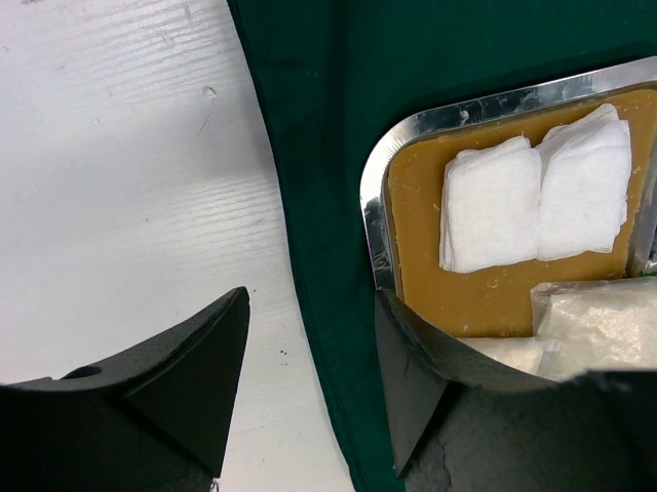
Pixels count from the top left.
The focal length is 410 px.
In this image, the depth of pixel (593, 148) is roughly 0.201 m.
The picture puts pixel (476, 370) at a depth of 0.075 m.
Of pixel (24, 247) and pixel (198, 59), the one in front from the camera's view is pixel (198, 59).
